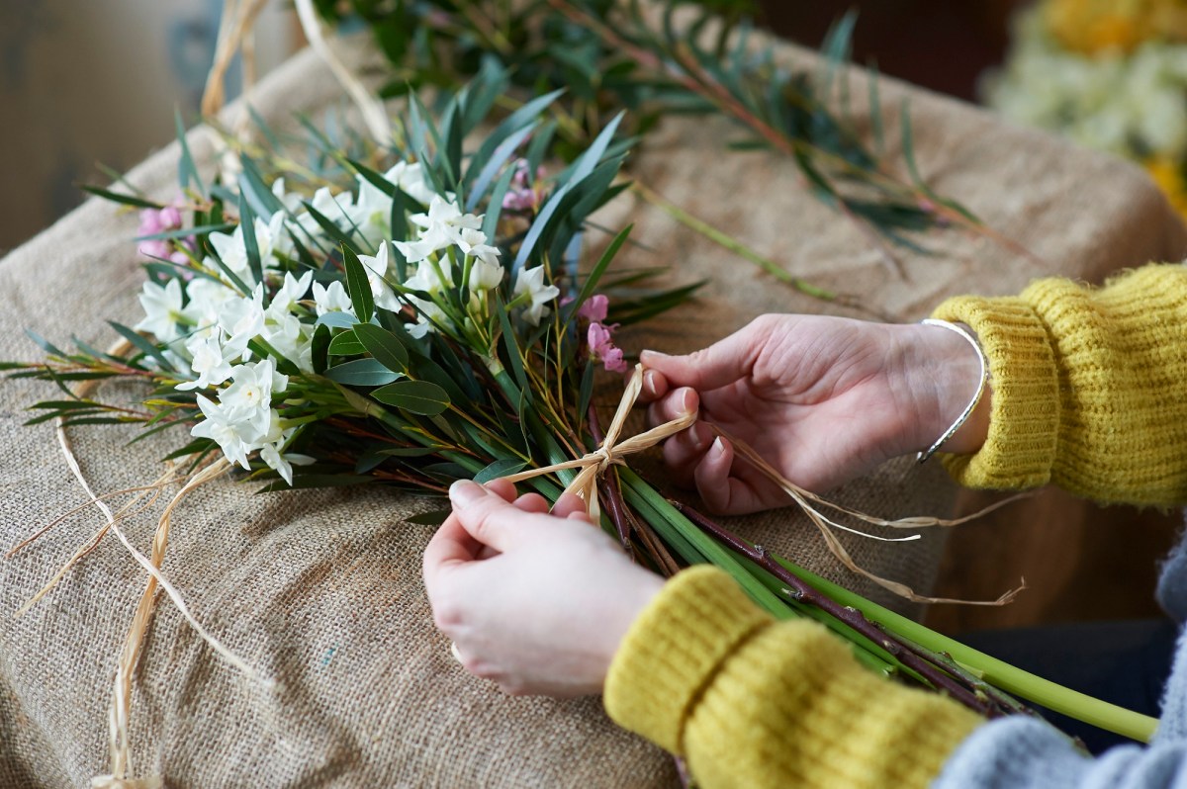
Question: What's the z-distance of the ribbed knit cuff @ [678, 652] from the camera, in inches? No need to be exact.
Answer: It's 22 in away.

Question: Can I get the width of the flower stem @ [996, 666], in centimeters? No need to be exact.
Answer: Something like 1 cm.

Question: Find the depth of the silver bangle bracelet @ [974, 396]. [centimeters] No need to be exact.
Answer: It's about 70 cm away.

